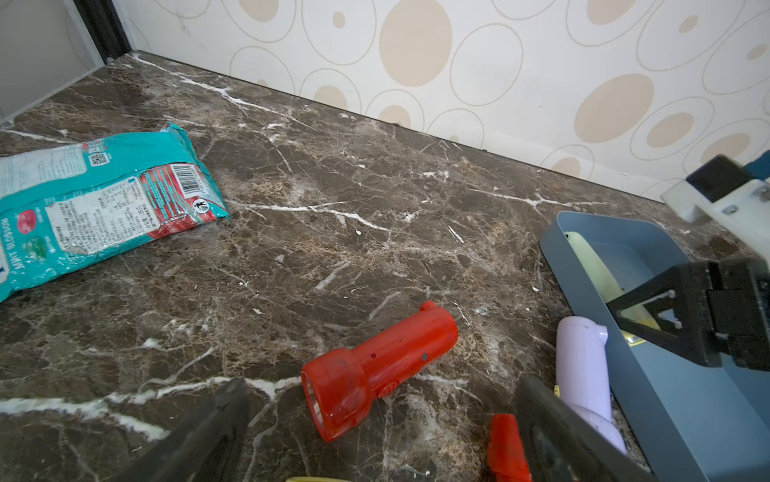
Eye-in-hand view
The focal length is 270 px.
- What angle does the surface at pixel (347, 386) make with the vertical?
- 75°
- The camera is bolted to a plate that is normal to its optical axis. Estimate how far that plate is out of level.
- 40°
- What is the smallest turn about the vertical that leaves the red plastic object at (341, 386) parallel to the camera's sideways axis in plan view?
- 31°
